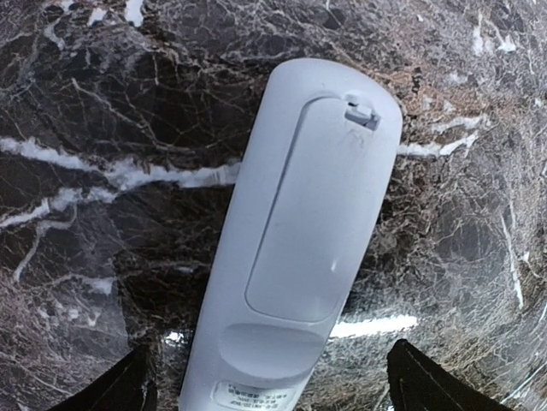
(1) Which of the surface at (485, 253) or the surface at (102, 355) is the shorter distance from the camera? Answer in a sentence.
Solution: The surface at (102, 355) is nearer the lens.
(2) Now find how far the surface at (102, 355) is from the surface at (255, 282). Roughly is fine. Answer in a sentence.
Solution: The distance is about 8 centimeters.
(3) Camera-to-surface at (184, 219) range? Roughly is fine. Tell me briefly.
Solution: Somewhere near 9 centimeters.
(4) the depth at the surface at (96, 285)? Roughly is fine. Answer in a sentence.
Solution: Its depth is about 9 centimeters.
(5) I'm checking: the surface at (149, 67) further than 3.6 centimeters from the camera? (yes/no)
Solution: yes
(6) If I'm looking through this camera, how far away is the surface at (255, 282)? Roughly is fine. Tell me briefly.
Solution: 8 centimeters.
